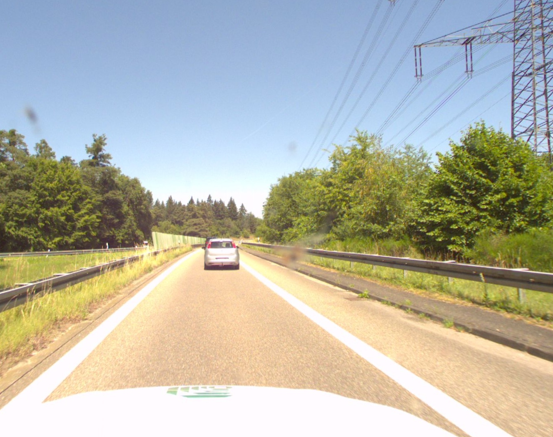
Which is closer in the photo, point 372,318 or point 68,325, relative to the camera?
point 68,325

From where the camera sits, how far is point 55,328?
5.99m

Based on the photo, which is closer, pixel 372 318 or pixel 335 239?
pixel 372 318

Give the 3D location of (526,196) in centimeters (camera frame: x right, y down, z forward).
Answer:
(1034, -87, 1996)

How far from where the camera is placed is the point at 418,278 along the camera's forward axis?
1066 centimetres

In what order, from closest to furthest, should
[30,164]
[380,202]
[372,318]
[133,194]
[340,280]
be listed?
1. [372,318]
2. [340,280]
3. [380,202]
4. [30,164]
5. [133,194]

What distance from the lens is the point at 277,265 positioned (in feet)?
71.1

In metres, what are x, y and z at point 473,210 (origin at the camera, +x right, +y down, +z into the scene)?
(8.61, -0.30, 20.64)

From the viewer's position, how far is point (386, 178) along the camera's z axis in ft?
90.0

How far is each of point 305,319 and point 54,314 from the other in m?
4.45

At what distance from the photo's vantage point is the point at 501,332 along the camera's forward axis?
254 inches

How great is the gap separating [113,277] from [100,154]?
204 ft

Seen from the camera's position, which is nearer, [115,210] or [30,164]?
[30,164]

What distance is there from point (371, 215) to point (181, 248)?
17910mm

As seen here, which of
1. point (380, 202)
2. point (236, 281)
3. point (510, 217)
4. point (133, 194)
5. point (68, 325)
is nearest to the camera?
point (68, 325)

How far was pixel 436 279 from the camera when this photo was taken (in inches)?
418

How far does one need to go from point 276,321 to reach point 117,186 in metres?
70.1

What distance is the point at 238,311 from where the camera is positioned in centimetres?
821

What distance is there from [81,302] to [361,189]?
934 inches

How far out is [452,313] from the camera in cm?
782

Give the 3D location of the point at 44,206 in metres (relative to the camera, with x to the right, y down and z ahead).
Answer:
(-35.41, -1.89, 55.95)

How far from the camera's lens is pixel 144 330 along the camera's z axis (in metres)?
6.38

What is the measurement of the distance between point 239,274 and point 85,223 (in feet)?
164
